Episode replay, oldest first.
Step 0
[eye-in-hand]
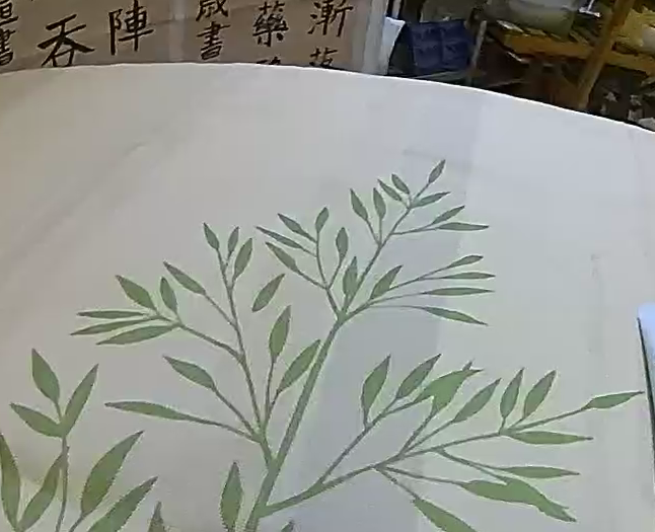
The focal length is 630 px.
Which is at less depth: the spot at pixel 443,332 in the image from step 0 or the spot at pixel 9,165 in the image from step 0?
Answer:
The spot at pixel 443,332 in the image from step 0.
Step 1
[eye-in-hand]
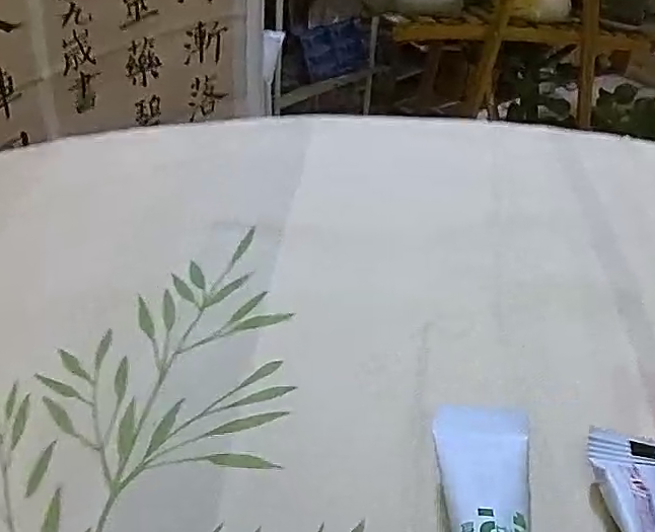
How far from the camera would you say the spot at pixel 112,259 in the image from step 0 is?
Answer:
220 mm.
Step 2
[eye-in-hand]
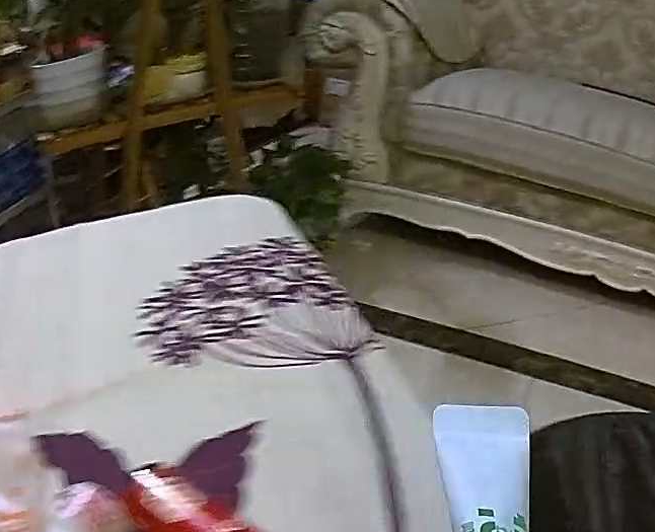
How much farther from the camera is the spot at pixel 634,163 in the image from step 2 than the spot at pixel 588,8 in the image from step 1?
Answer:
274 mm.
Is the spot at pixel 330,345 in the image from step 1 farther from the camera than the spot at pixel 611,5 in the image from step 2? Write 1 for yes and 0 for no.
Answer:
0
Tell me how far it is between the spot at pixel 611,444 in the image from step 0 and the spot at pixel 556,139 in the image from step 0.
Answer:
214 mm.
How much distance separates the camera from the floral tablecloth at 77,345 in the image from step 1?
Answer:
201 mm.
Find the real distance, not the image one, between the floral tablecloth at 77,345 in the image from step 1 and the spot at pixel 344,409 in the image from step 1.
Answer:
97 mm.
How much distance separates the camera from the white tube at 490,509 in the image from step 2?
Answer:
121 mm.
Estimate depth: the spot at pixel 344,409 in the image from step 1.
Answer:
171 mm.
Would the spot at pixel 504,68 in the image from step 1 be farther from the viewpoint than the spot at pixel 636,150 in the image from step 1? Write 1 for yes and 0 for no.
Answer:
1
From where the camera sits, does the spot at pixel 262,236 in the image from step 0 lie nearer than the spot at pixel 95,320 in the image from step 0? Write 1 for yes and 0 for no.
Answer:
0
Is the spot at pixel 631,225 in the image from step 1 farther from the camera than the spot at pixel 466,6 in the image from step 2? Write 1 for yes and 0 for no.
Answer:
0
